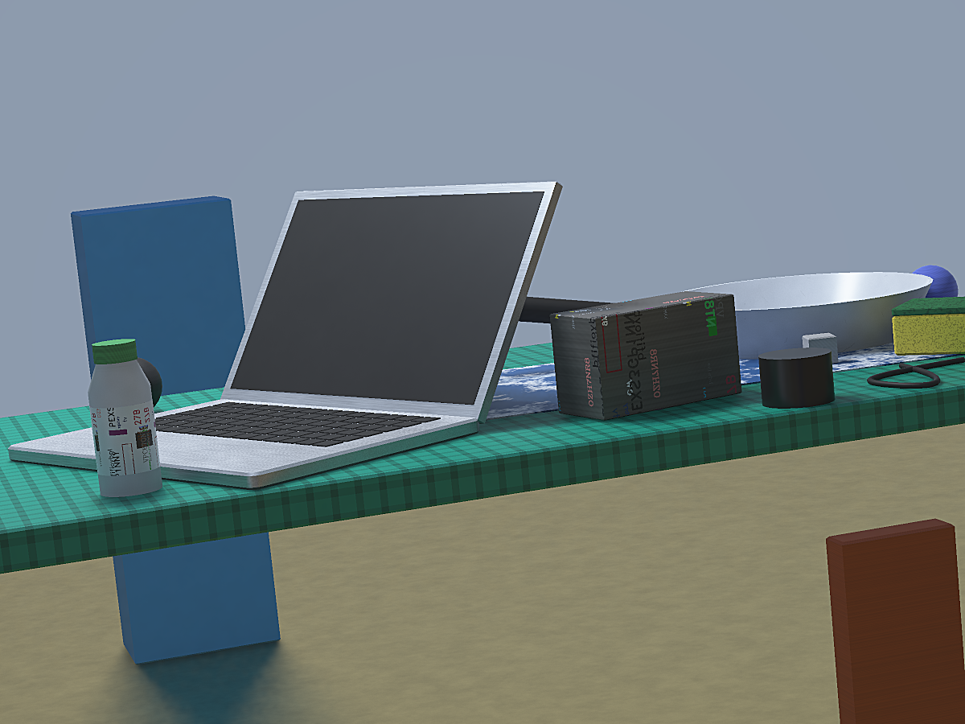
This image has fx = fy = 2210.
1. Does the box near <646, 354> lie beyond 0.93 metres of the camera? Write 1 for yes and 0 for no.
1
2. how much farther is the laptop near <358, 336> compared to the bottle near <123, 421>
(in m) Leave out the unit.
0.26
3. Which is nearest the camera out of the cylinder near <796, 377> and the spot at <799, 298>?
cylinder near <796, 377>
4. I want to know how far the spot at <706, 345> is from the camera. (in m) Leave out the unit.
1.67
